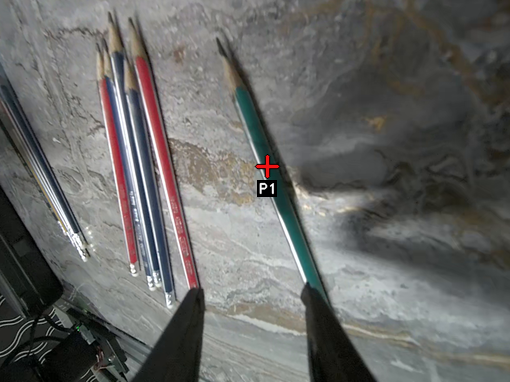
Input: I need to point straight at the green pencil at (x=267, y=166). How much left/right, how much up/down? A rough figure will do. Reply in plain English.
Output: To line the gripper up with the green pencil at (x=267, y=166), it should move 0cm to the right and 3cm up.
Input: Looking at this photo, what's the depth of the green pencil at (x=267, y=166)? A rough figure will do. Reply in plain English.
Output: The z-distance from the camera to the green pencil at (x=267, y=166) is 11cm.
